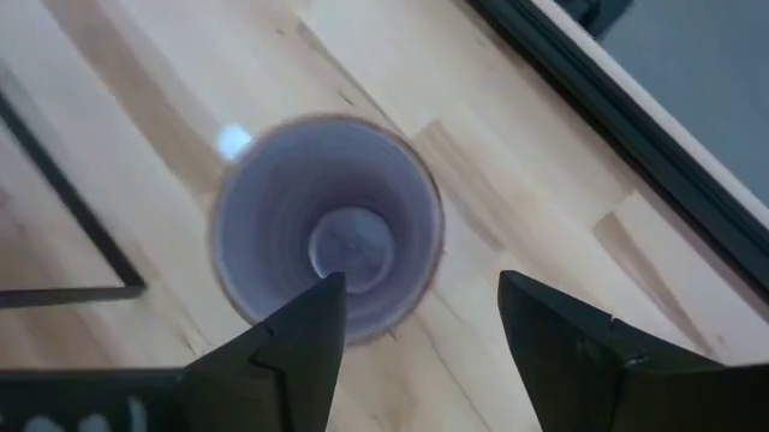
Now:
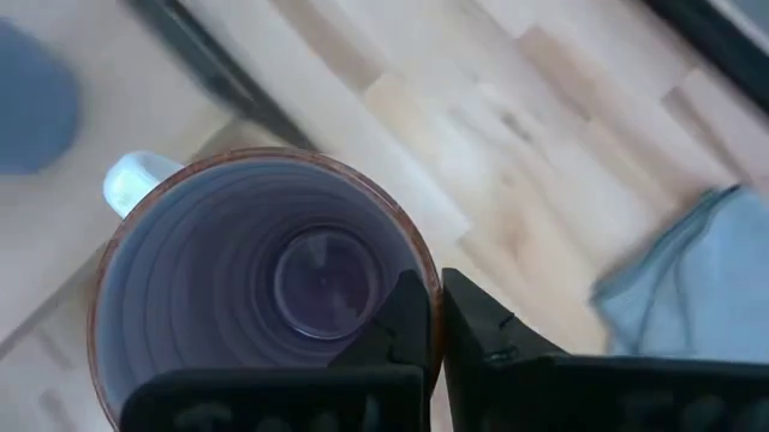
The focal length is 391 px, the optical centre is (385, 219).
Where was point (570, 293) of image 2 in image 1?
out of view
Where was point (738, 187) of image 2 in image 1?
hidden
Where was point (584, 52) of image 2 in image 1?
[497, 161]
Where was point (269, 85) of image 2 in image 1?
[78, 180]
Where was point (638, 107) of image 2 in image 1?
[565, 238]
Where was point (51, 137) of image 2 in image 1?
out of view
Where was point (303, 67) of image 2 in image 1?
[127, 158]
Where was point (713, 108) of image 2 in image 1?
[657, 245]
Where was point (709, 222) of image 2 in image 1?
hidden
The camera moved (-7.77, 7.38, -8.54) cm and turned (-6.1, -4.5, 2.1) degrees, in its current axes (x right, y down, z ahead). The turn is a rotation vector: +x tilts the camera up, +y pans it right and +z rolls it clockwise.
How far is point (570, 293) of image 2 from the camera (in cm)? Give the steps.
Same point in image 1: out of view, so can't triangulate
Depth ≈ 31.1 cm
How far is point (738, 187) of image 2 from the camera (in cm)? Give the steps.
Same point in image 1: hidden, so can't triangulate
Depth ≈ 28.4 cm
